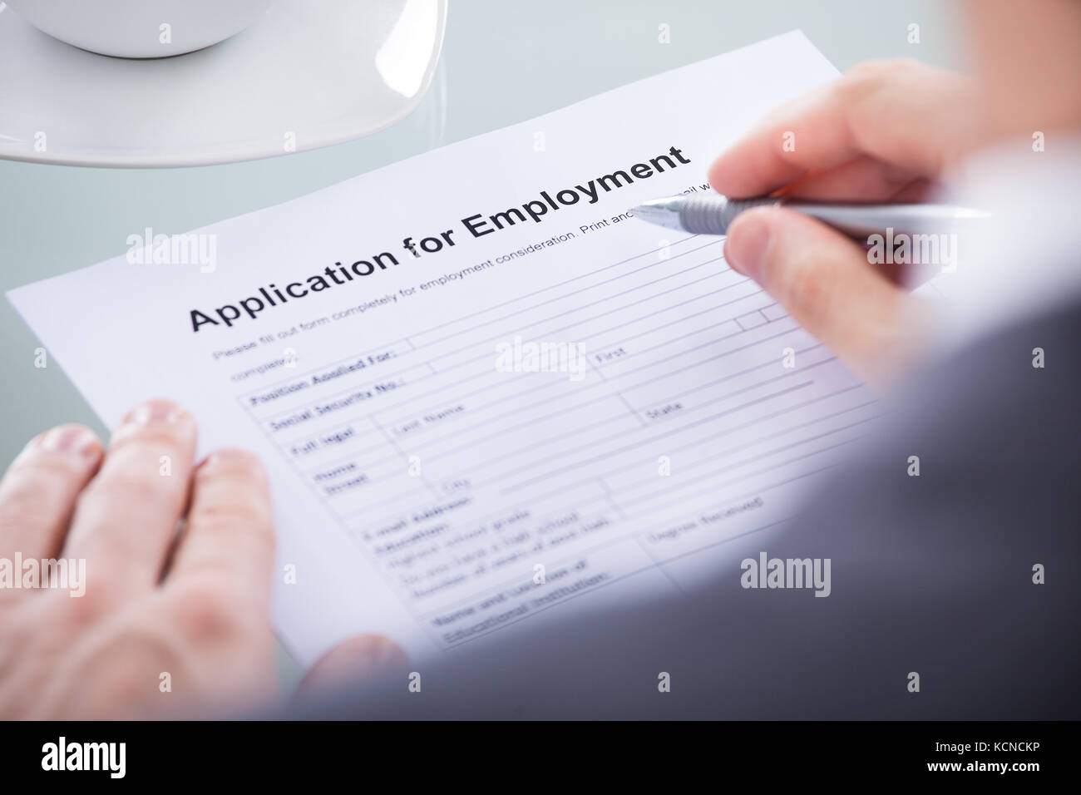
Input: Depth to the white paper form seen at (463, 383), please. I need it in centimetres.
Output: 41.0 cm
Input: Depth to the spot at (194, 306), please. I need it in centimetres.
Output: 42.6 cm
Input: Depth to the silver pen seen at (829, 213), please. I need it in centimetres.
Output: 41.2 cm
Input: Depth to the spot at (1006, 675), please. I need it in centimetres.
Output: 35.4 cm
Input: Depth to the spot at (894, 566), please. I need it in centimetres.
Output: 36.3 cm
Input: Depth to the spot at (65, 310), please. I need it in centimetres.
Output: 42.4 cm
